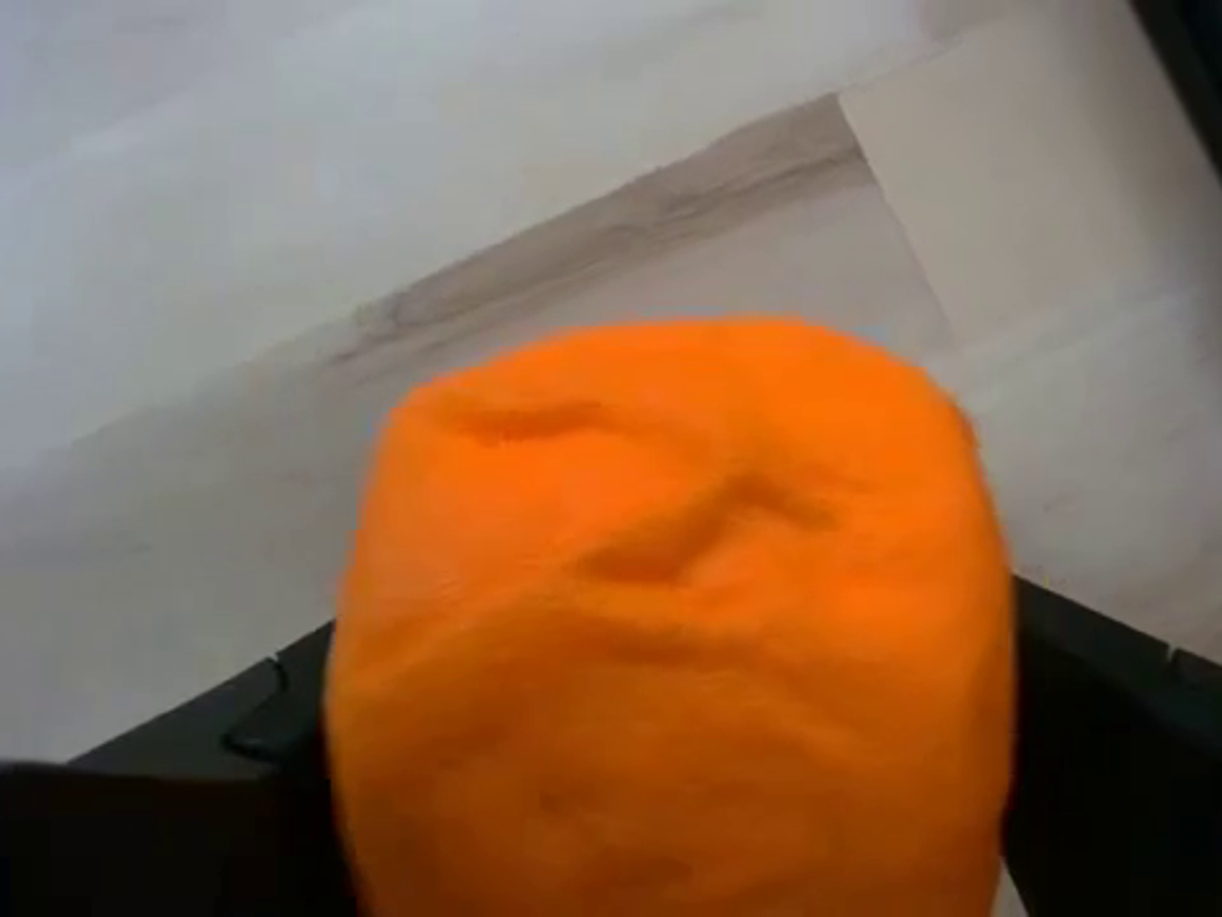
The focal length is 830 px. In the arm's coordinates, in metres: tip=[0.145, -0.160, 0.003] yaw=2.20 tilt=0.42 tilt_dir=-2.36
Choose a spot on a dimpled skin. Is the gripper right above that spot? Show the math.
Dimpled skin: pixel (681, 612)
Going straight down, the gripper lands at: (717, 594)
Gap right in the image ~ -0.005 m
Gap up in the image ~ 0.004 m
Image right, in the arm's axes = (cos(yaw), sin(yaw)) = (cos(2.20), sin(2.20)) = (-0.589, 0.808)
Image up, in the arm's axes = (-sin(yaw), cos(yaw)) = (-0.808, -0.589)
Move = gap right * image right + gap up * image up = -0.005 * (-0.589, 0.808) + 0.004 * (-0.808, -0.589) = (0.000, -0.006) m
Target = tip + move = (0.145, -0.160) + (0.000, -0.006) = (0.145, -0.166) m
Length of the move = sqrt(0.000**2 + (-0.006)**2) = 0.006 m
Lined up (within 0.02 m)? 0.006 < 0.02, so yes
